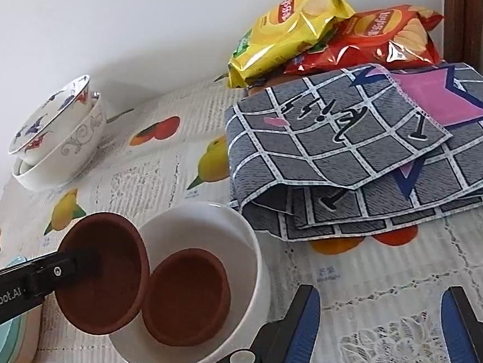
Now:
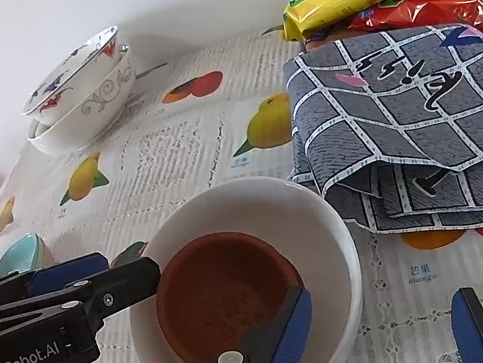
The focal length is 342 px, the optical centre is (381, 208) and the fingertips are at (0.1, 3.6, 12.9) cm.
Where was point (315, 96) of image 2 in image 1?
[243, 137]
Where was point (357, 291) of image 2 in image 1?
[260, 286]
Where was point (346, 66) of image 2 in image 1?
[273, 109]
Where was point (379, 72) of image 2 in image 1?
[298, 113]
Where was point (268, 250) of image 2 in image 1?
[214, 261]
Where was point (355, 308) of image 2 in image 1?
[257, 300]
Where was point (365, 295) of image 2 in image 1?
[279, 292]
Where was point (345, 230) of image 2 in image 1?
[253, 235]
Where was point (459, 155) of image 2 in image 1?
[355, 176]
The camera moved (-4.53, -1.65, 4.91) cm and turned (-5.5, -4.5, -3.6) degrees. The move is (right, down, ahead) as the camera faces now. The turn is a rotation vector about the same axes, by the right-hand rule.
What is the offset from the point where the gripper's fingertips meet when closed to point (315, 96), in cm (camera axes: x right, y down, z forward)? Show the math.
In image 1: (243, 137)
Lens distortion: too large to triangulate
Estimated depth ≈ 20.9 cm
Right of the camera ≈ -4.2 cm
Down from the camera ≈ -7.3 cm
From the fingertips = (right, down, depth) − fingertips = (-4.2, -7.3, 20.9) − (0.1, 3.6, 12.9) = (-4.3, -10.9, 8.0) cm
Between the fingers? no
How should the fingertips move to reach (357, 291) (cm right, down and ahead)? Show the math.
In image 1: (260, 286)
Lens distortion: too large to triangulate
Estimated depth ≈ 13.3 cm
Right of the camera = (x − centre x) × depth ÷ focal length = (357 − 381) × 13.3 ÷ 342 = -0.9 cm
Down from the camera = (y − centre y) × depth ÷ focal length = (291 − 208) × 13.3 ÷ 342 = 3.2 cm
From the fingertips = (right, down, depth) − fingertips = (-0.9, 3.2, 13.3) − (0.1, 3.6, 12.9) = (-1.0, -0.4, 0.4) cm
Between the fingers? yes
